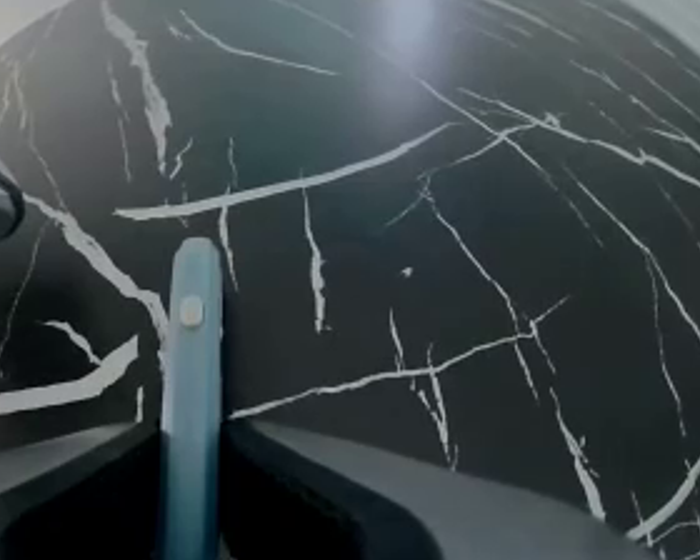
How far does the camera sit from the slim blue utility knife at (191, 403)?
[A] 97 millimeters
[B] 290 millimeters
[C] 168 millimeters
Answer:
A
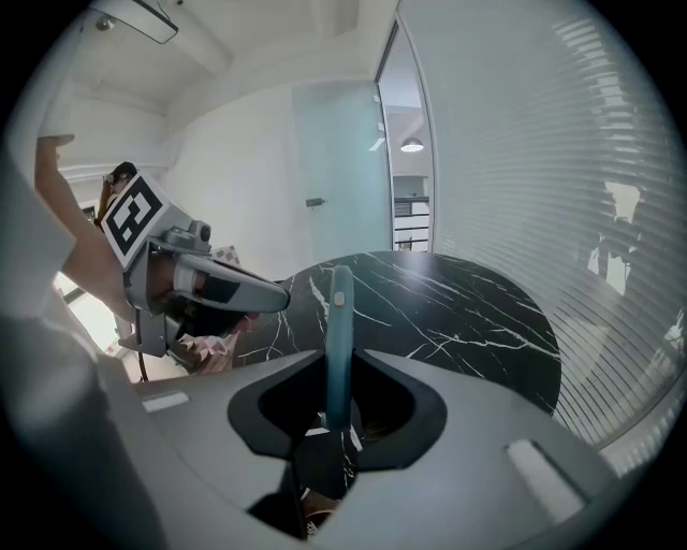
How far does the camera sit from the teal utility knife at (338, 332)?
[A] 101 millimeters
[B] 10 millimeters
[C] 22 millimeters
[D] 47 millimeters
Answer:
A
